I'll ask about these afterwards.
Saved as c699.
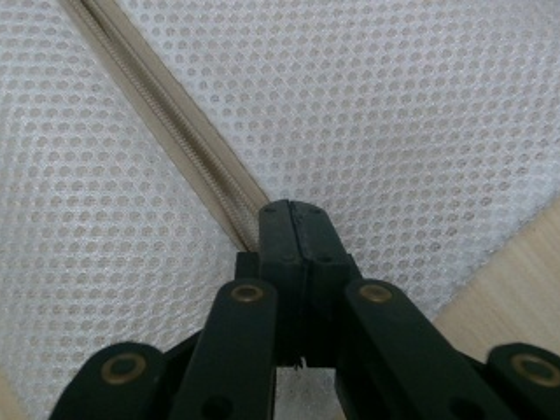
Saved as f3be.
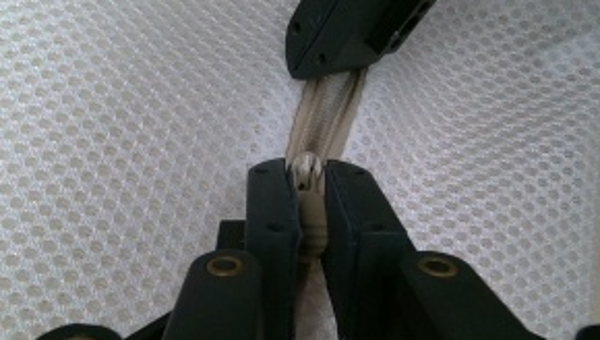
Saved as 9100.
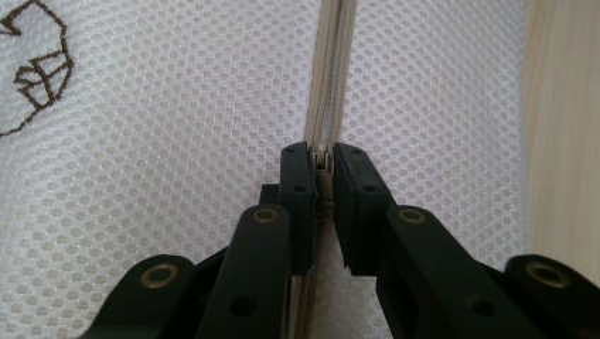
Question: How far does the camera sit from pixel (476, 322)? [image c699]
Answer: 4.4 in.

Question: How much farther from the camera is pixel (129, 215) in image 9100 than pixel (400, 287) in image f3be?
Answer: 1.8 in.

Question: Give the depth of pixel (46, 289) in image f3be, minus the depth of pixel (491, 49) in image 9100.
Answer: -1.3 in.

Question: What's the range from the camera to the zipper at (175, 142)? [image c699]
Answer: 4.0 in.

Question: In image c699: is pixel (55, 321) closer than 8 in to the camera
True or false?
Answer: True.

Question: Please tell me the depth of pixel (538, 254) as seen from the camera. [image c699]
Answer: 4.5 in.

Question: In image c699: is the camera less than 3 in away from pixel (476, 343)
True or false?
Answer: False.

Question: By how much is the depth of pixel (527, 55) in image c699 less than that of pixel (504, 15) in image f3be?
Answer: 1.7 in.

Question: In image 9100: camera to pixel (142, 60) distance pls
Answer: 4.9 in.

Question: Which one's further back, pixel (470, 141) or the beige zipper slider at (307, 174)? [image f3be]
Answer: Pixel (470, 141).

